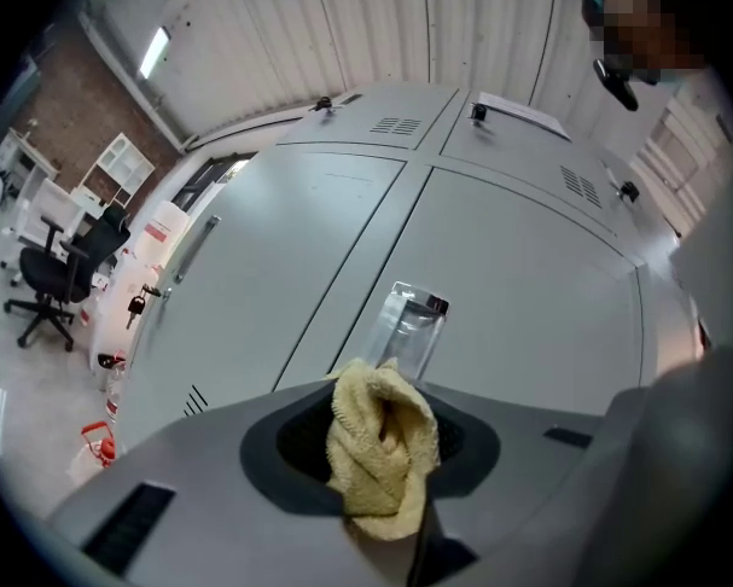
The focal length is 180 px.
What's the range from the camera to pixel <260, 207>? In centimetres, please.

19.3 cm.

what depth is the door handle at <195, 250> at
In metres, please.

Estimated at 0.192 m.

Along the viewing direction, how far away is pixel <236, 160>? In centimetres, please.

194.4 cm or so.

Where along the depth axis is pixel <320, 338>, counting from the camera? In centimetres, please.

Pixel <320, 338> sits about 12.7 cm away.

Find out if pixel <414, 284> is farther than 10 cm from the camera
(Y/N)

Y

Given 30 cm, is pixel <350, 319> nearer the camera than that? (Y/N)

Y

